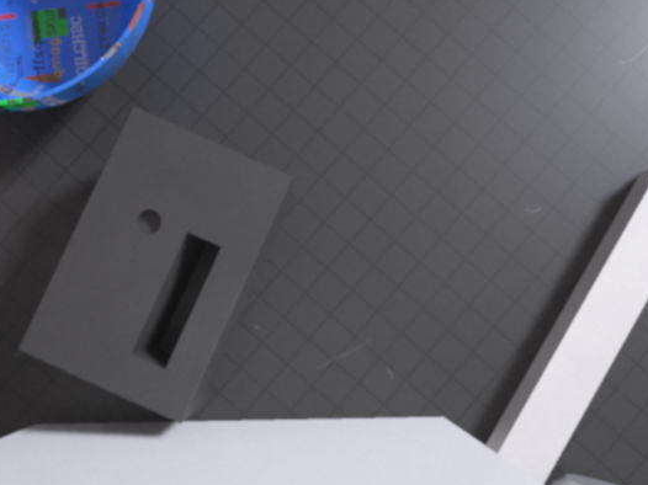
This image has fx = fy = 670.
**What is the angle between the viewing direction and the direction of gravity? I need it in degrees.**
approximately 7°

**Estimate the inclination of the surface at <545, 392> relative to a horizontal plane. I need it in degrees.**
approximately 0°

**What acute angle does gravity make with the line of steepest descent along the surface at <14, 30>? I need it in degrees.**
approximately 90°

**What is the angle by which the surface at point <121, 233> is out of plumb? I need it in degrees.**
approximately 90°

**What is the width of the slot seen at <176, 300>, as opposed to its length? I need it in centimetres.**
approximately 1.3 cm

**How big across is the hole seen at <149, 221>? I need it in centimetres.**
approximately 0.9 cm

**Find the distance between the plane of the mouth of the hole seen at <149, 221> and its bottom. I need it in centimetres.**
approximately 0.4 cm

